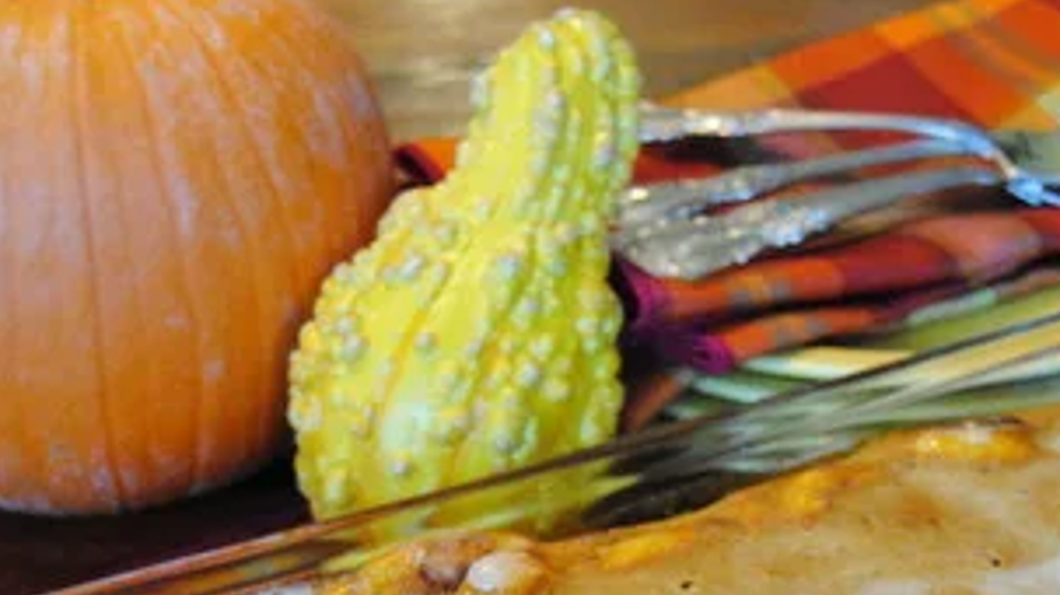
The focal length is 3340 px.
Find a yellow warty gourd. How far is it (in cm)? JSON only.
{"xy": [481, 292], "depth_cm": 85.3}
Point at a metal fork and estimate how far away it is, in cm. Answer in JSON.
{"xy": [1002, 166], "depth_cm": 97.4}
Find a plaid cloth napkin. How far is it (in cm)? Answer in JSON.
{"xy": [974, 82], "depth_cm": 105.9}
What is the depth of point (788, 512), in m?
0.800
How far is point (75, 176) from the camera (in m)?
0.855
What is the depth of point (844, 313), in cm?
91.6
